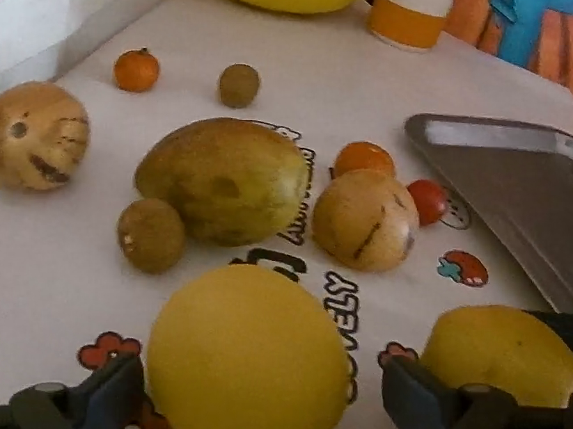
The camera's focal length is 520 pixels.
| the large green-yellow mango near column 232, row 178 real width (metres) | 0.059 |
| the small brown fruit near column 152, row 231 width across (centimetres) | 2.5 |
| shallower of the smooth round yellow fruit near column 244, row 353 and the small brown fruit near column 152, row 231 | smooth round yellow fruit |
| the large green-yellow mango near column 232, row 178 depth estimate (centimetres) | 18.9 |
